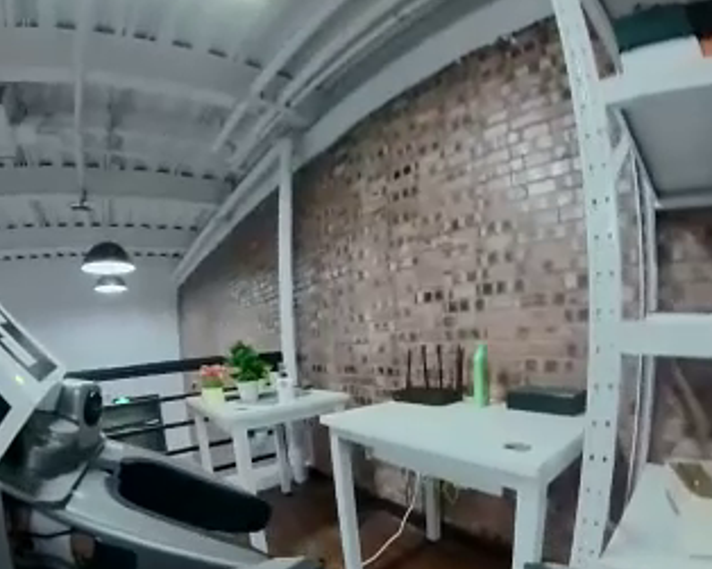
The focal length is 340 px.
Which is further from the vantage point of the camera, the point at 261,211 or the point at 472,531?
the point at 261,211

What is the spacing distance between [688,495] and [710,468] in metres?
0.17

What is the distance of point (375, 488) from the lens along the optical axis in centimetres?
171.5

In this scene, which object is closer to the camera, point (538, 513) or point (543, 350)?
point (538, 513)

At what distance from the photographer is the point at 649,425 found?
27.94 inches

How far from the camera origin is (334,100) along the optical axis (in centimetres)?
241.6

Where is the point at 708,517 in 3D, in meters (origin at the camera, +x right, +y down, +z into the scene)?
(0.549, 0.327, 0.279)

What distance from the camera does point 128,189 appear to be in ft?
11.18

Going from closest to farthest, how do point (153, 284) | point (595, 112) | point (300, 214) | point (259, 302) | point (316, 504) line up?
point (595, 112) < point (316, 504) < point (300, 214) < point (259, 302) < point (153, 284)

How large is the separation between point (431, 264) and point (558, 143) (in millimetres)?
709

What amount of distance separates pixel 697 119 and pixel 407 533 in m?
1.83

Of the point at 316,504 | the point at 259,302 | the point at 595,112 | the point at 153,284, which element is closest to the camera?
the point at 595,112

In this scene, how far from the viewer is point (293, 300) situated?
8.497 feet

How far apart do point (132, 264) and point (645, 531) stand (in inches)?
153.21

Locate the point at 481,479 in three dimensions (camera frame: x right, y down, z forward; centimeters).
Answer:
(28.9, 44.7, 67.6)

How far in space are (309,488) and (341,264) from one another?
4.859 ft

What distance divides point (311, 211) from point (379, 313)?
3.318 feet

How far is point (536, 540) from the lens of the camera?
0.50 metres

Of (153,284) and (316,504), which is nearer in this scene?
(316,504)

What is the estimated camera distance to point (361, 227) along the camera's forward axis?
1.99m

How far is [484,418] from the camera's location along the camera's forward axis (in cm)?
93.1

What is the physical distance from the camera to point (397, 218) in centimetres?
176.2

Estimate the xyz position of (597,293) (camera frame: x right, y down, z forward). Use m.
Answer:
(0.360, -0.005, 0.452)
